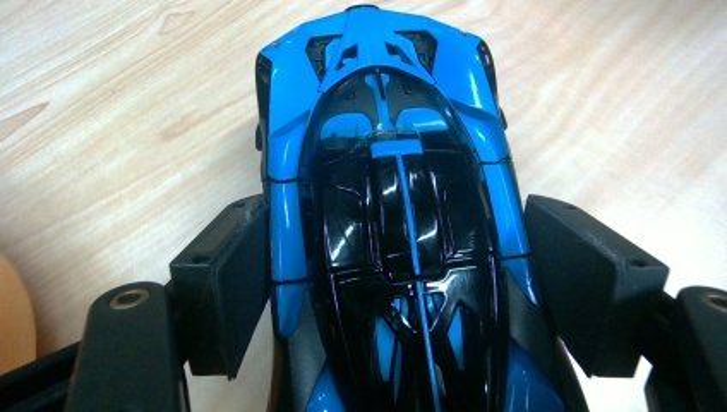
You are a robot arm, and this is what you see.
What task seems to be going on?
The gripper seems to be picking up or putting down a toy car on a wood-grain surface.
How far do you reckon the blue toy car at (386,172) is from point (595,381)? Answer in millimetres. Digits only.
113
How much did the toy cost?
Can't tell from the photo.
nearer the camera? point (595,381) or point (496,387)
point (496,387)
From the camera, how far is the blue toy car at (386,172)? Answer in millimetres. Digits only.
85
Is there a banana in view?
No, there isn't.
